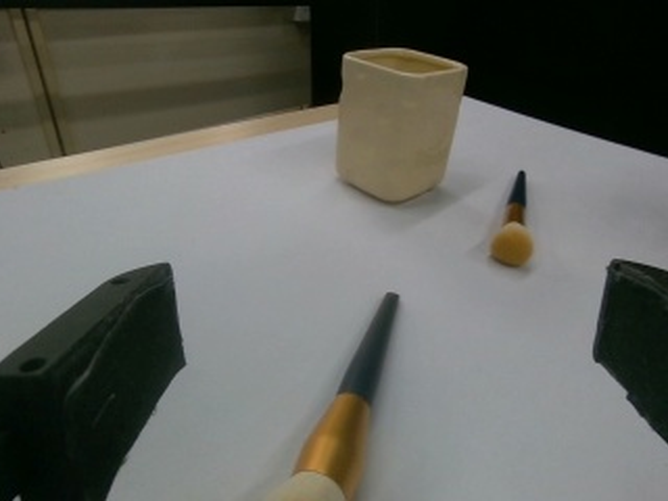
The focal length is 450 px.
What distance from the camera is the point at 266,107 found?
5.826 feet

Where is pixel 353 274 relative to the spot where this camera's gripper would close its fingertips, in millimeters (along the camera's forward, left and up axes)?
(188, -1, -8)

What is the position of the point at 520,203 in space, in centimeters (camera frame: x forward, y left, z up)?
(37.9, -15.8, 4.0)

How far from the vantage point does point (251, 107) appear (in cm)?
173.1

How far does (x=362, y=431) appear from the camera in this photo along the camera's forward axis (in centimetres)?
18.5

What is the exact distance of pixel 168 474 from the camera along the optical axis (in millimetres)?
182

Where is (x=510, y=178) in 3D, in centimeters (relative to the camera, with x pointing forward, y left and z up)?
(45.0, -17.7, 7.2)

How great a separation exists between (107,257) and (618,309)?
293mm

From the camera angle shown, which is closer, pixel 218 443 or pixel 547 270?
pixel 218 443

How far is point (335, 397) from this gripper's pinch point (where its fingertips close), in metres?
0.123

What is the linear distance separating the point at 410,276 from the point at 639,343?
0.225m

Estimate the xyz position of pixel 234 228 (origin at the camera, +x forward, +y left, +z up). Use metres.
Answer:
(0.338, 0.073, 0.016)

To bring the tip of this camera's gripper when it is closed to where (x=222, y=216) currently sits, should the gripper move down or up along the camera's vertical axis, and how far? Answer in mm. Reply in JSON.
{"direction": "up", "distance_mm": 34}

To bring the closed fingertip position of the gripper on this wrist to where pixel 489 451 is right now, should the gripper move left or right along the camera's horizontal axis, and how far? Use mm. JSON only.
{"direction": "right", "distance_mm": 57}

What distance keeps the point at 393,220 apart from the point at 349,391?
7.56 inches

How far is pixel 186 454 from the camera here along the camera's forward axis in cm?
18.9

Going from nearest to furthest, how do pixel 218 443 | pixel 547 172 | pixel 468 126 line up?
pixel 218 443
pixel 547 172
pixel 468 126

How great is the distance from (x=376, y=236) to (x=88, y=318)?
283 millimetres

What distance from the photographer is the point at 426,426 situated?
0.208 m

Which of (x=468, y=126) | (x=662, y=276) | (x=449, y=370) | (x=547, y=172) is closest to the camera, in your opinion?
(x=662, y=276)

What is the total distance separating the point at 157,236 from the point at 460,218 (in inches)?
9.31

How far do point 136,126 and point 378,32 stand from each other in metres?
0.822

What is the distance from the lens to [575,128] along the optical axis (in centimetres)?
90.2

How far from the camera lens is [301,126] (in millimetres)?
582

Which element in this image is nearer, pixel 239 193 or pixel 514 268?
pixel 514 268

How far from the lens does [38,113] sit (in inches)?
50.20

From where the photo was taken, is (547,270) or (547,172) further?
(547,172)
